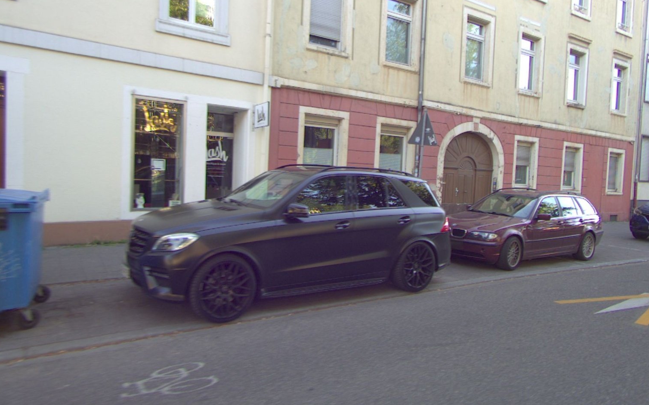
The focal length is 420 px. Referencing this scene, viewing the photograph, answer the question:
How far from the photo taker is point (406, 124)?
12.4m

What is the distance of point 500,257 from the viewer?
25.8 feet

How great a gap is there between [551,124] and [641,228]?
15.4ft

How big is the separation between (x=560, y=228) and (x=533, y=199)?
86cm

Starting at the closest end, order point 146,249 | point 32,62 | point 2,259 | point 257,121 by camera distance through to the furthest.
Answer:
point 2,259 < point 146,249 < point 32,62 < point 257,121

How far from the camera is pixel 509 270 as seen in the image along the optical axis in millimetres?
7777

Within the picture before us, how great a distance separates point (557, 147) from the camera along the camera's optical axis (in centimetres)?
1638

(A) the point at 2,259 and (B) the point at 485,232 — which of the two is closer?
(A) the point at 2,259

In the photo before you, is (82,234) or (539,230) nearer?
(82,234)

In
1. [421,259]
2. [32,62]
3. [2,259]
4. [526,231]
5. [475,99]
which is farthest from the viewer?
[475,99]

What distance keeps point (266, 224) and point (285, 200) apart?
435 millimetres

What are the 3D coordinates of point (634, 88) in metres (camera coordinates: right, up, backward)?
(13.77, 4.91, -19.40)

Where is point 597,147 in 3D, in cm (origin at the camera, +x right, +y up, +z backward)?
(1126, 221, -1804)

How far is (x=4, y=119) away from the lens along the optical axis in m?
6.95

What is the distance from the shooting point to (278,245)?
491 cm

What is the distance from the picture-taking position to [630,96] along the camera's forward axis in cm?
1925

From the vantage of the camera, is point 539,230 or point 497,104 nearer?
point 539,230

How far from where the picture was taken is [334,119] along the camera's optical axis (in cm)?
1125

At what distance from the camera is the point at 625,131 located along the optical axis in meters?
19.3

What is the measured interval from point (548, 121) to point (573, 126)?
65.9 inches

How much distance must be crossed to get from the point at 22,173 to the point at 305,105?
6.15 metres

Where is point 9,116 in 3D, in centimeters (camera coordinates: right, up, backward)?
(-541, 142, -698)

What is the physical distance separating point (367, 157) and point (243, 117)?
12.1 ft
